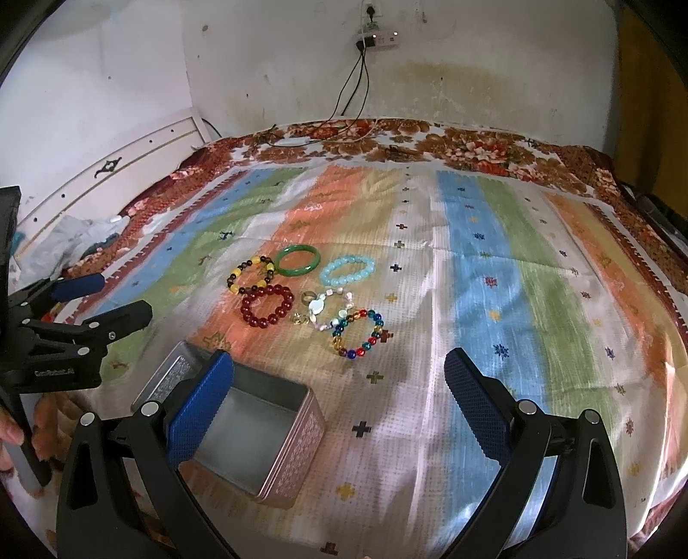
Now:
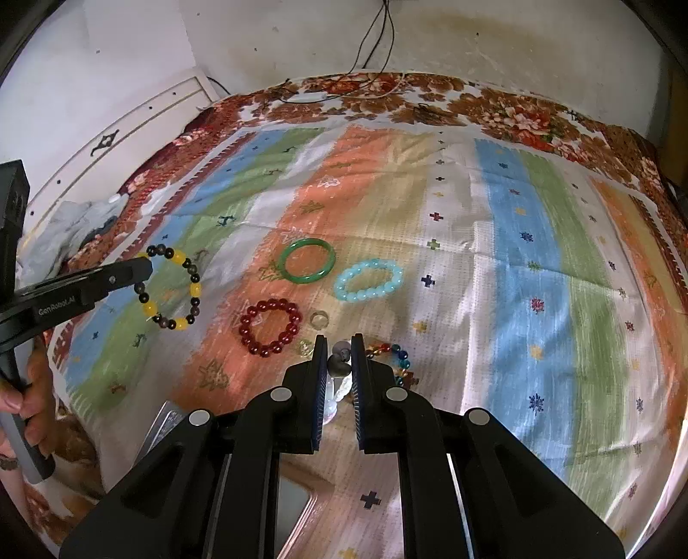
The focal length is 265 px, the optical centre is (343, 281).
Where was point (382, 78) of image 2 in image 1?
[357, 124]
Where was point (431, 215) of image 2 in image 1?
[397, 225]
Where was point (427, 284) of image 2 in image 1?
[395, 270]
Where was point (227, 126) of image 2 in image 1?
[220, 164]
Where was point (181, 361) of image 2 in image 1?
[187, 334]
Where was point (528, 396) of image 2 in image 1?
[492, 345]
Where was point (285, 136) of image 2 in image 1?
[274, 173]
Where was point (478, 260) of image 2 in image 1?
[437, 252]
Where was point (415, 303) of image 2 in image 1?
[386, 283]
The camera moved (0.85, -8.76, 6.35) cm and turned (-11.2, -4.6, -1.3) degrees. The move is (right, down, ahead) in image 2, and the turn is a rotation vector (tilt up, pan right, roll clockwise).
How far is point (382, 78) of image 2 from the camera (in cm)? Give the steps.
Same point in image 1: (357, 124)
Lens distortion: too large to triangulate
Depth ≈ 74.0 cm
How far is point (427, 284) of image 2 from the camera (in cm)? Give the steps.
Same point in image 1: (395, 270)
Lens distortion: small
Corrected for the turn = (395, 270) rotated by (11.2, 4.6, 1.3) degrees = (420, 218)
Disparity in y = 218 - 284 = -66 px
Pixels from centre = 218 - 281 = -63 px
Depth = (focal length · move down - pixels from centre · move ahead) / disparity = (265 · (-8.76) - (-63) · 6.35) / (-66) = (-2321.4 - (-400.05)) / (-66) = -1921.35 / (-66) = 29.1 cm
